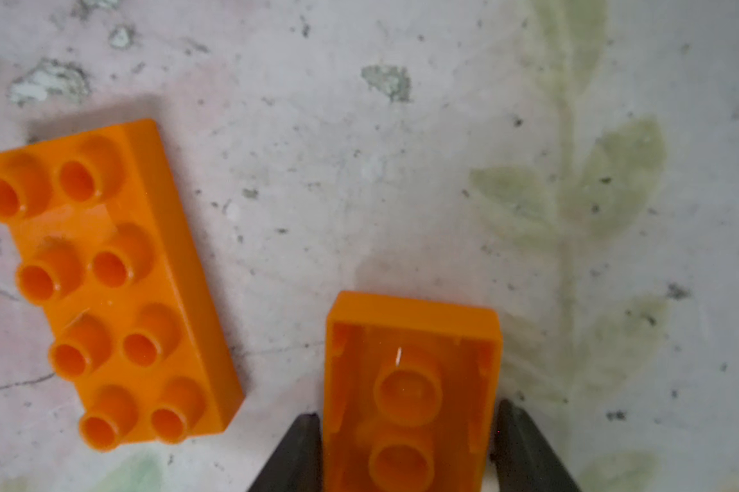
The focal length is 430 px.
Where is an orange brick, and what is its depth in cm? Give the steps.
Location: (83, 197)
Edge pixels: (60, 139), (158, 439)
Size in the image = √((158 − 60)² + (439 − 139)²) = 316 px
Real size ≈ 5.9 cm
Depth = focal length × real size / size in the image = 430 × 5.9 / 316 = 8.0 cm
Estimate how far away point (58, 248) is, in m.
0.085
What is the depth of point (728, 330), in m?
0.086
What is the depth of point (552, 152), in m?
0.081
